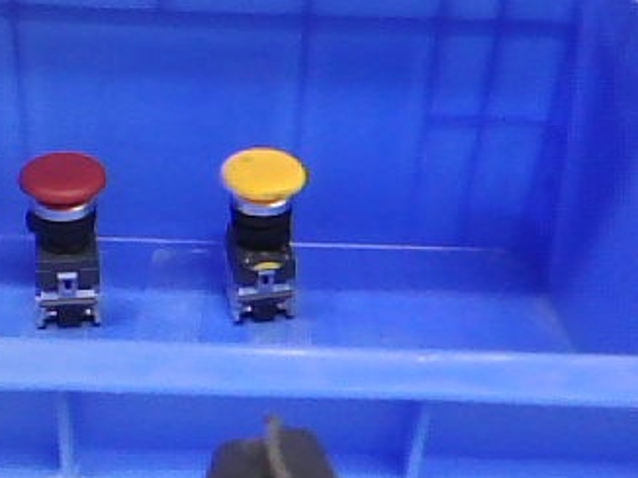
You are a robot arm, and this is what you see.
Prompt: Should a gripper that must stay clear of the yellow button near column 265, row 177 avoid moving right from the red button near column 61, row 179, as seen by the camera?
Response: Yes

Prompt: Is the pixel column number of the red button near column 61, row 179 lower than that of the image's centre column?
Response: Yes

